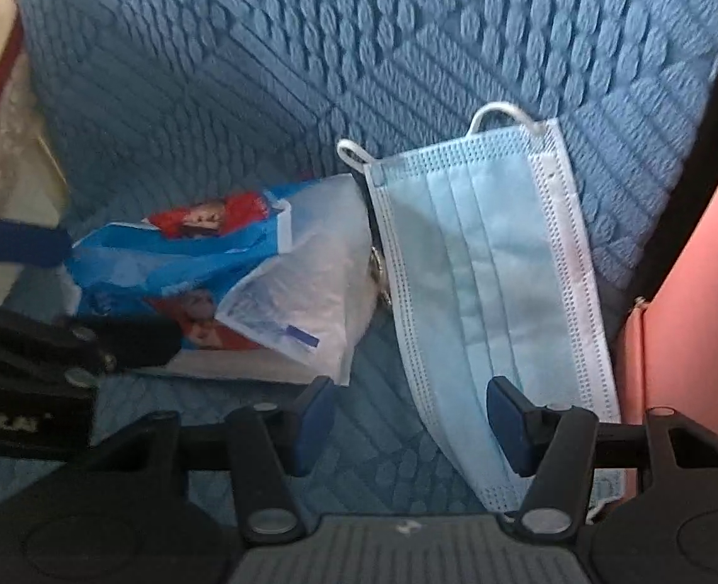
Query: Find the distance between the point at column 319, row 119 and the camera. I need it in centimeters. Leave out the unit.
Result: 19.0
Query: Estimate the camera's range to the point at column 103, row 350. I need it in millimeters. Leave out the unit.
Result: 131
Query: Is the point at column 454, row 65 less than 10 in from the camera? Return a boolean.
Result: true
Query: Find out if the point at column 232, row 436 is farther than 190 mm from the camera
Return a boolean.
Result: false
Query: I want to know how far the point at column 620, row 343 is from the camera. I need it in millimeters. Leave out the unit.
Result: 201
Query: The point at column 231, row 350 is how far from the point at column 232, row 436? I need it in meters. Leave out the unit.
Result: 0.095
